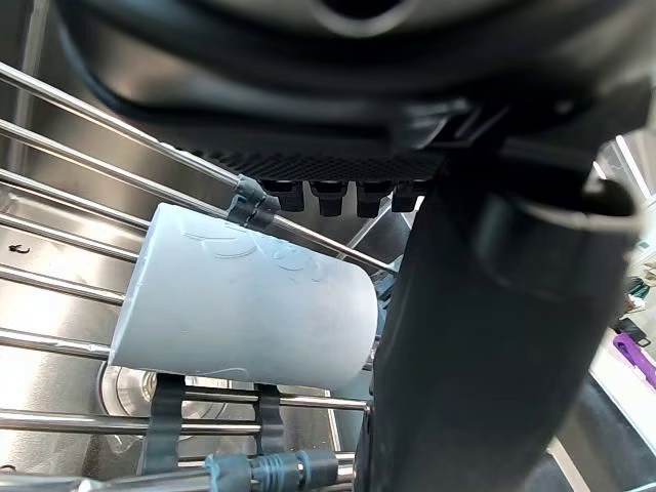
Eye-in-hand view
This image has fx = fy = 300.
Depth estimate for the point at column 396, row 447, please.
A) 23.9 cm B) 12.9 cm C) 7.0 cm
C
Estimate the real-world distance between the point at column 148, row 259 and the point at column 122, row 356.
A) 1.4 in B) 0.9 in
A
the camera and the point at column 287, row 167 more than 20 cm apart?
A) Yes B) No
B
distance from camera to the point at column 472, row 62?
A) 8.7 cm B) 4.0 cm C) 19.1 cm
B
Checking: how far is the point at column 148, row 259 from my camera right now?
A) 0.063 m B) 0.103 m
B
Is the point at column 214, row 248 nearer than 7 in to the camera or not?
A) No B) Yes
B
